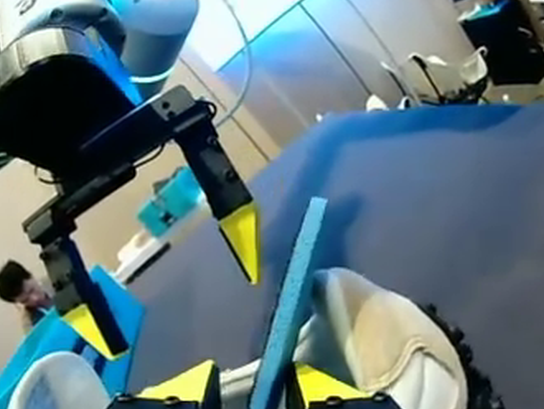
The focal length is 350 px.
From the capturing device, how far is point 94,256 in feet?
7.867

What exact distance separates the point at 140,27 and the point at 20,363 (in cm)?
72.3

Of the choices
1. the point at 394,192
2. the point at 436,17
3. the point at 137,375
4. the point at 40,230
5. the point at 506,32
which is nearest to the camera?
the point at 40,230

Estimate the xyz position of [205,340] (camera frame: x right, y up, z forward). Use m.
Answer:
(-0.082, -0.168, 0.402)

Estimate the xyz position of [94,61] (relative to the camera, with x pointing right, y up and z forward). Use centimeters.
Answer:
(-7.9, 6.6, 13.4)

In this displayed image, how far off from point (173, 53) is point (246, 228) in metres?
0.250

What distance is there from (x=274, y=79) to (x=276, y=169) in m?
1.406

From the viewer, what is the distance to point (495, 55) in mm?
1908

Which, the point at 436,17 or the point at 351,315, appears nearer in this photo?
the point at 351,315

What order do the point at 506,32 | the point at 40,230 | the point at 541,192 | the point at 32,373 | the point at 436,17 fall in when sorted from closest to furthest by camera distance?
the point at 32,373 → the point at 40,230 → the point at 541,192 → the point at 506,32 → the point at 436,17

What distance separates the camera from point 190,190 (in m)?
1.652

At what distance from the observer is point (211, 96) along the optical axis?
7.208ft

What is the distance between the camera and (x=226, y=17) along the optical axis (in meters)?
1.723

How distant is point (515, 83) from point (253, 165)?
2.010 metres

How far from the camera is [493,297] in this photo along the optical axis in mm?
189

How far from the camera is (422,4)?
6.422 ft

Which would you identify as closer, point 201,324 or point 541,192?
point 541,192

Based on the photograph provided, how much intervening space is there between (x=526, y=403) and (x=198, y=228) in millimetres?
874

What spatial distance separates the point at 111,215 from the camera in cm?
235.0

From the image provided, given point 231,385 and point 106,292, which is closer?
point 231,385

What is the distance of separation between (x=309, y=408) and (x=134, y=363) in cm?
49.9

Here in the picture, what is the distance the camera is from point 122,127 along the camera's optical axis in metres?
0.174

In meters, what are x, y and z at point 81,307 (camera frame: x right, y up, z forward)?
(-0.103, -0.055, 0.163)
